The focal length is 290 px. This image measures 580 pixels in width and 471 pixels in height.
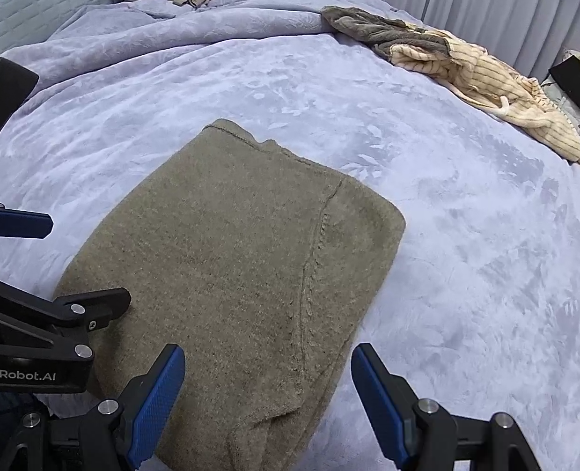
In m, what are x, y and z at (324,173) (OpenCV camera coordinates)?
(0.031, -0.056, 0.255)

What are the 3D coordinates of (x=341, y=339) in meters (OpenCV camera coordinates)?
(0.030, 0.058, 0.153)

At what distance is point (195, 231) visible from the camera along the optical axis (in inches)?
7.49

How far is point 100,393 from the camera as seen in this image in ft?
0.423

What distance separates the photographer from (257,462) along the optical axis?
11.0 centimetres

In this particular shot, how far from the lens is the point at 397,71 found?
0.501 metres

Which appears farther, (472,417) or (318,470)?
(472,417)

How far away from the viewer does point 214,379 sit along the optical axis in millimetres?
138

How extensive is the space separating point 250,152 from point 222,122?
62 mm

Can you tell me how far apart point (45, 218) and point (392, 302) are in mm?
275

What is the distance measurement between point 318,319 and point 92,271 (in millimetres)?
147

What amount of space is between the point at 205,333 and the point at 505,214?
38.5 cm

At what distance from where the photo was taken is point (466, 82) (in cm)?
48.8

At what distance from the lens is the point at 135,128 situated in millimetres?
338

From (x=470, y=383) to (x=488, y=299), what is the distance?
0.089 meters

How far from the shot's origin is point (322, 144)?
0.338 metres

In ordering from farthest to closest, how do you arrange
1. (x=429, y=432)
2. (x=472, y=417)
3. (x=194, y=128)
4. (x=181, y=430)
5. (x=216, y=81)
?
(x=216, y=81) → (x=194, y=128) → (x=472, y=417) → (x=181, y=430) → (x=429, y=432)

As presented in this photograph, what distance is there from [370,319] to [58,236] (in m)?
0.302

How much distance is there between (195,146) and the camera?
9.95 inches

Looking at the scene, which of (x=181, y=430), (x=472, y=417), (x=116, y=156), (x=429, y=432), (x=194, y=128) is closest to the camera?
(x=429, y=432)

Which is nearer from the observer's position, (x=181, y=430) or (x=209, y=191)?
(x=181, y=430)

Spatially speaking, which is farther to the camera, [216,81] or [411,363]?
[216,81]

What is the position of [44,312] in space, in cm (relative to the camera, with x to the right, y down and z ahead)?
(-9.4, 2.6, 7.8)
